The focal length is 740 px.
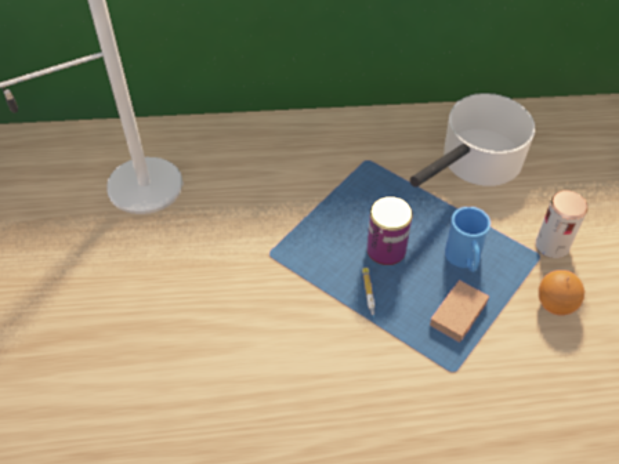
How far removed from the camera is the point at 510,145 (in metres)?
1.537

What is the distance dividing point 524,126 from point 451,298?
0.444 m

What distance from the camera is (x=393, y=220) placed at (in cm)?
126.5

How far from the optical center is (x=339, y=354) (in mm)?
1226

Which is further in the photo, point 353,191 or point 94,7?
point 353,191

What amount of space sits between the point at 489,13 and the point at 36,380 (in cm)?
113.1

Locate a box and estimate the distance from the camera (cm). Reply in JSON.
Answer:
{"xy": [459, 311], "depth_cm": 125.0}

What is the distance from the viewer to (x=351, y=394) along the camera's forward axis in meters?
1.179

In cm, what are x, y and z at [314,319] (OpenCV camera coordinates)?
(0.9, 15.2, 127.0)

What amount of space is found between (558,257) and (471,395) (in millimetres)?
343

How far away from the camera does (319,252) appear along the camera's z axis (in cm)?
136.1

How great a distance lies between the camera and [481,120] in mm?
1552

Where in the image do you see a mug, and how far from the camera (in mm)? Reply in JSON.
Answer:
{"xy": [464, 245], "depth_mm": 1288}

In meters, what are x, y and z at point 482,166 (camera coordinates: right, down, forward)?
(0.340, -0.129, 1.429)

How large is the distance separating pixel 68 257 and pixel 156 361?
0.924ft

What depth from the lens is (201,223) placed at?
1.408 meters

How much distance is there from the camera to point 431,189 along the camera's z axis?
1.462m

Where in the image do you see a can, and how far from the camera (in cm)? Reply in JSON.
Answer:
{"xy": [561, 224], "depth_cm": 127.7}
